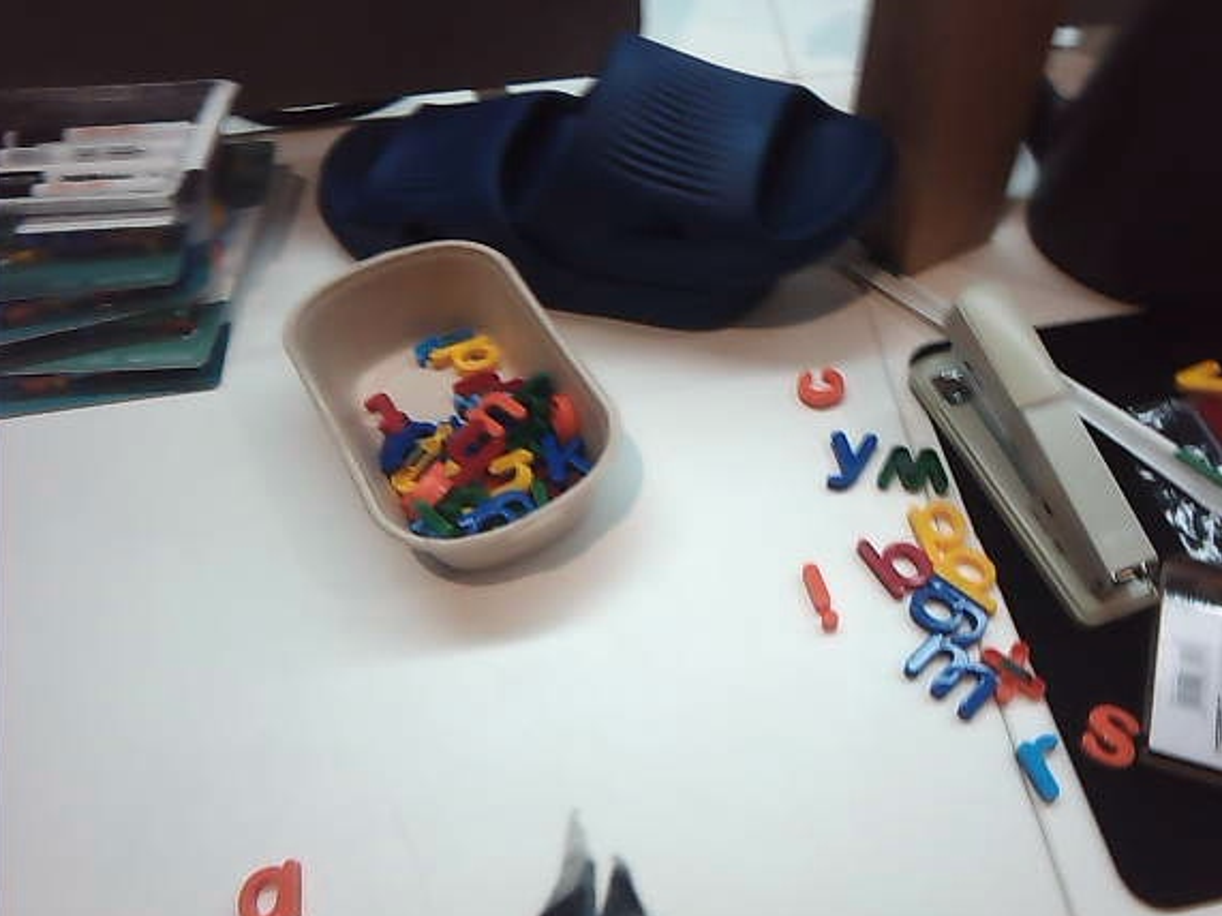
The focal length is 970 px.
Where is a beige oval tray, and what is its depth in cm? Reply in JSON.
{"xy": [345, 322], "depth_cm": 49.4}
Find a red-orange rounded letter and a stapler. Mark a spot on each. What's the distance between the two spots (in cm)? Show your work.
Red-orange rounded letter: pixel (272, 893), depth ≈ 36.5 cm
Stapler: pixel (1049, 461), depth ≈ 40.9 cm
Offset in the image plane ≈ 34.7 cm
Depth offset = 40.9 − 36.5 = 4.4 cm
Total distance = √(offset in the image plane² + depth offset²) = √(34.7² + 4.4²) = 35.0 cm
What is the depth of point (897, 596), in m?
0.43
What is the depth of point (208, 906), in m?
0.36
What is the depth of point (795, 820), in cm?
37.4
